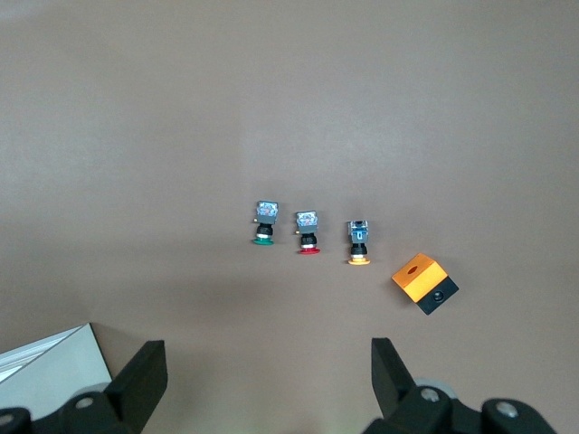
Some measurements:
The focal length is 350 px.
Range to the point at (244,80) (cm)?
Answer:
62.2 cm
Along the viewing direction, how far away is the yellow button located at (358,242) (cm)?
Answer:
62.8 cm
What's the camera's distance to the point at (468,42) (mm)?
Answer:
611 mm
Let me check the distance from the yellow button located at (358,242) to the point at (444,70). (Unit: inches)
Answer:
13.5 in
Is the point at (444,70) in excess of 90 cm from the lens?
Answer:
no
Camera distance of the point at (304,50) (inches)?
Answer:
24.2 in
